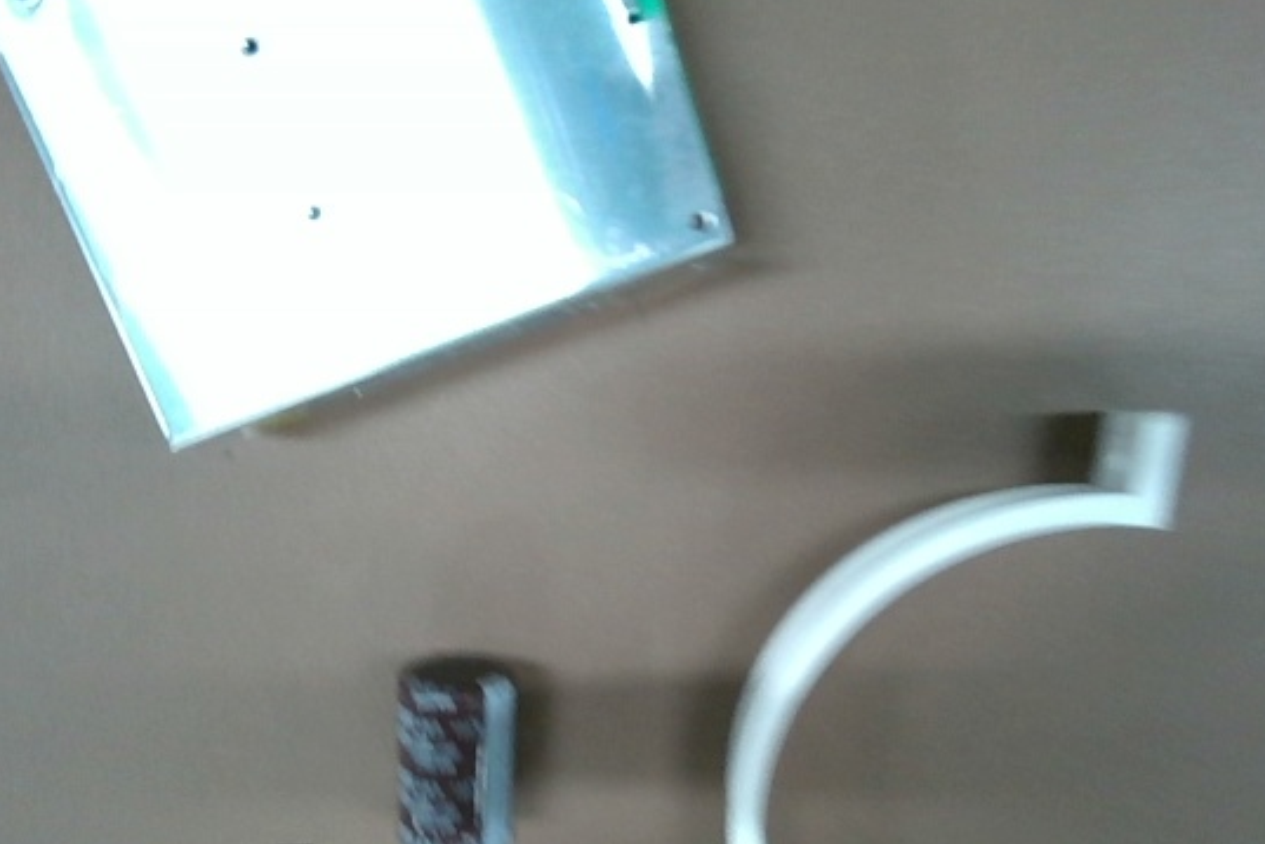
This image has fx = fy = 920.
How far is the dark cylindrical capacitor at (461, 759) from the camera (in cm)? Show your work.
True span ≈ 2.8 cm
Opposite edges: (399, 759), (512, 759)
Span in the image = 512 - 399 = 113 px
Distance from the camera = focal length * true span / span in the image = 920 * 2.8 / 113 = 22.8 cm
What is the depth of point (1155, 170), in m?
0.208
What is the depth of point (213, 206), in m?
0.187
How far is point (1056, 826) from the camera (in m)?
0.244
